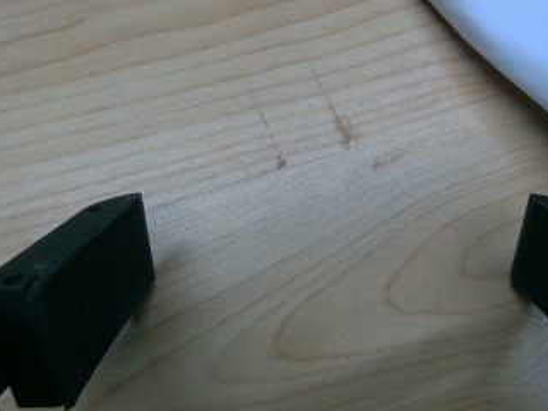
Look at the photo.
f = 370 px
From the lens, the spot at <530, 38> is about 4.2 in away.
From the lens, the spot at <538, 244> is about 2.9 in away.
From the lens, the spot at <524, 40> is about 4.2 in away.
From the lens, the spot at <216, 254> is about 3.9 in away.
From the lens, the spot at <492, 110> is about 4.5 in away.
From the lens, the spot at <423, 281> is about 3.7 in away.
